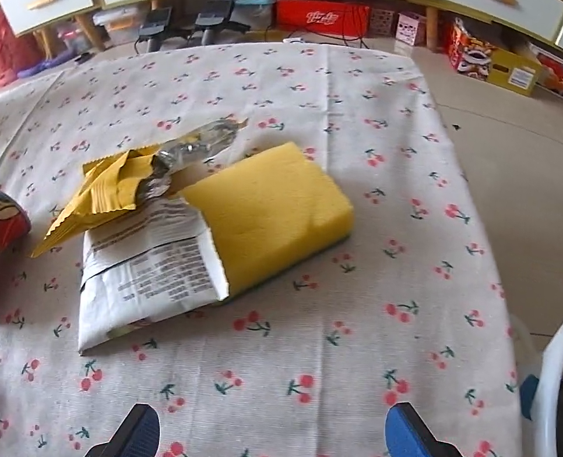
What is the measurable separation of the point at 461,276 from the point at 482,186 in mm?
586

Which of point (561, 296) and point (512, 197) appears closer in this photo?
point (561, 296)

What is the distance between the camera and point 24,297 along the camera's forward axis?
0.625 feet

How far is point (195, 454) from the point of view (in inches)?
5.45

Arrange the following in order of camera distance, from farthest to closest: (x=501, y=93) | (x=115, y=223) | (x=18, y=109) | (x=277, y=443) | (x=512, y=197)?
(x=501, y=93) > (x=512, y=197) > (x=18, y=109) > (x=115, y=223) > (x=277, y=443)

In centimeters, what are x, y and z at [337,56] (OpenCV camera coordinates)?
(5.4, -17.3, 32.4)

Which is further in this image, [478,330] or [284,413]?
[478,330]

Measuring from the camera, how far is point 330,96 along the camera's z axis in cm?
28.3

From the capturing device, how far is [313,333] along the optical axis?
0.565ft

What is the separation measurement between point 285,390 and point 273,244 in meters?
0.070

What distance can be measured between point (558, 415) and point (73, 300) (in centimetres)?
34.7

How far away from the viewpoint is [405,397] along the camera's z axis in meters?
0.153

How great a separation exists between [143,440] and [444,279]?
17.9 centimetres

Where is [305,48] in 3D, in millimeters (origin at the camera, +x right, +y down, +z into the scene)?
(24, -187, 333)

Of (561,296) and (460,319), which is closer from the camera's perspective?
(460,319)

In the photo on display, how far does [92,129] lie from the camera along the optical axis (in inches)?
11.02

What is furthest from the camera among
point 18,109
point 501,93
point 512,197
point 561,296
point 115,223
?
point 501,93

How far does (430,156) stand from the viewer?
10.06 inches

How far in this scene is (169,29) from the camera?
0.942 metres

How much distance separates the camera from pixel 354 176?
0.759 feet

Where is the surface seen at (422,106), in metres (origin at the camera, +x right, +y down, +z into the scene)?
(0.124, -0.116, 0.295)

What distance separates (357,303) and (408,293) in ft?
0.102

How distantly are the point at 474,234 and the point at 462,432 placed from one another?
12.6 cm
